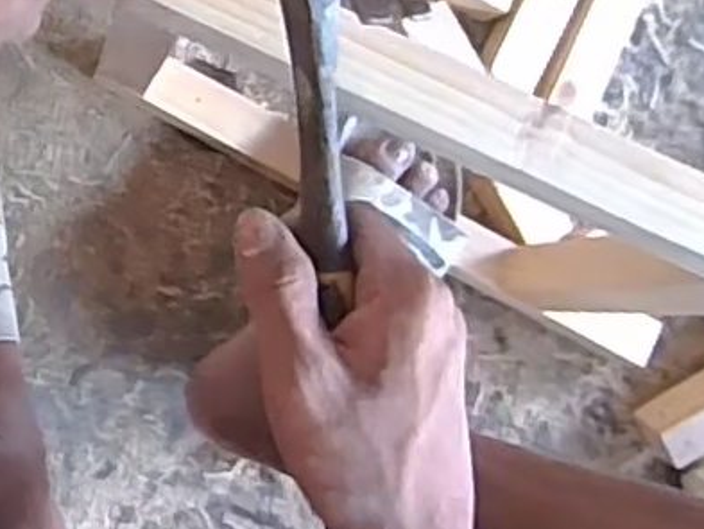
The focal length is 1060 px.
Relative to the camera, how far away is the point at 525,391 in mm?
829

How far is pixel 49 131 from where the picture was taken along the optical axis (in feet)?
2.298

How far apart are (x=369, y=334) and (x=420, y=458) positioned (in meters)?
0.042

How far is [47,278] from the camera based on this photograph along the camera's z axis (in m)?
0.697

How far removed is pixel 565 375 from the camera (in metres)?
0.833

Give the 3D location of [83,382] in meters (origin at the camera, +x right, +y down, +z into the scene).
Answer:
(-0.184, 0.081, 0.709)

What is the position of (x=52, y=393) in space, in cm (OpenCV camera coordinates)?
(-20.3, 8.8, 70.1)

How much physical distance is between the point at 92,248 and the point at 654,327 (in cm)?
39.4

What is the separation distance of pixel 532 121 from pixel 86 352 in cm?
35.2

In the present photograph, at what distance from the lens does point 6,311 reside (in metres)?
0.639

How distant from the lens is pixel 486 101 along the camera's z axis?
506mm

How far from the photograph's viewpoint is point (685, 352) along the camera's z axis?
869 mm

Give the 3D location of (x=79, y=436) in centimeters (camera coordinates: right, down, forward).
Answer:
(-18.6, 11.8, 71.0)

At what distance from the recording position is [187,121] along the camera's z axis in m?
0.692

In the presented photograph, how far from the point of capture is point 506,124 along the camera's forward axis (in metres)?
0.505

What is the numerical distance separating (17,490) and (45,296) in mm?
154
